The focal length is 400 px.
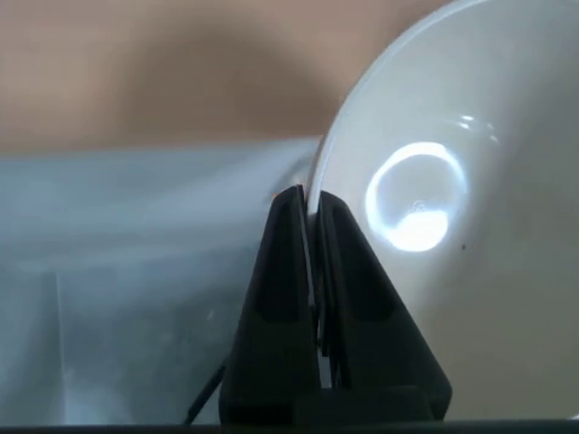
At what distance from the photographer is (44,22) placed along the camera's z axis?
0.717 feet

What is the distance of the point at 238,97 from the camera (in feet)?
0.815

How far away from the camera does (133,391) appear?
0.788 metres

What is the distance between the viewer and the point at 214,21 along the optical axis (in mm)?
246

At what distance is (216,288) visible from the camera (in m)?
0.876

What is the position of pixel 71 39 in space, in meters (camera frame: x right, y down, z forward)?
(-0.125, -0.102, 0.223)

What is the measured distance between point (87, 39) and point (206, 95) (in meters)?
0.074

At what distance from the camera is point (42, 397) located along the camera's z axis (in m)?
0.637

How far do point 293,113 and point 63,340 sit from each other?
0.737 m

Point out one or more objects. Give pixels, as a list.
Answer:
- bowl [498,217]

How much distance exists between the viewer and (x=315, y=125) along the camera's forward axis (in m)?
0.264

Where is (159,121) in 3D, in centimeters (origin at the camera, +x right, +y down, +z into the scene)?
(-7.7, -5.7, 23.4)

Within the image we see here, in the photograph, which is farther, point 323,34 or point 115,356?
point 115,356

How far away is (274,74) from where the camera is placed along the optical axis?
253mm

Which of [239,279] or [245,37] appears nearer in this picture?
[245,37]

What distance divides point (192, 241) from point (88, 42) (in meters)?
0.667

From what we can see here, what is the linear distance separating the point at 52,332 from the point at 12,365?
7.23 inches
